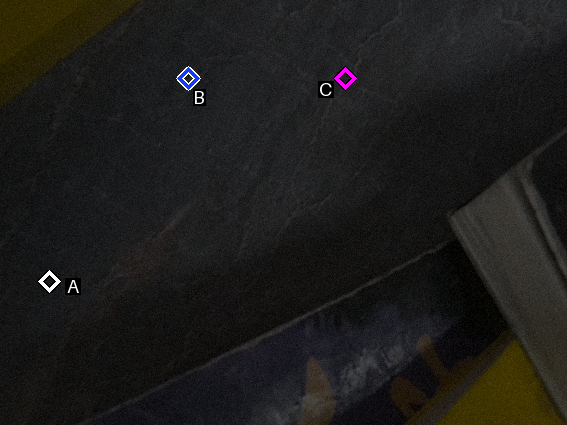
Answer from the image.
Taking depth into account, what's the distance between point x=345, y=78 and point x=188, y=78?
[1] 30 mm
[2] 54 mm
2

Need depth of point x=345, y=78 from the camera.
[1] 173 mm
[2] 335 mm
1

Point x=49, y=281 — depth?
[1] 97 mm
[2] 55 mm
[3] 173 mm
3

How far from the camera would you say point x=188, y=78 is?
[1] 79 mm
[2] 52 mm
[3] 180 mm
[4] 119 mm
3

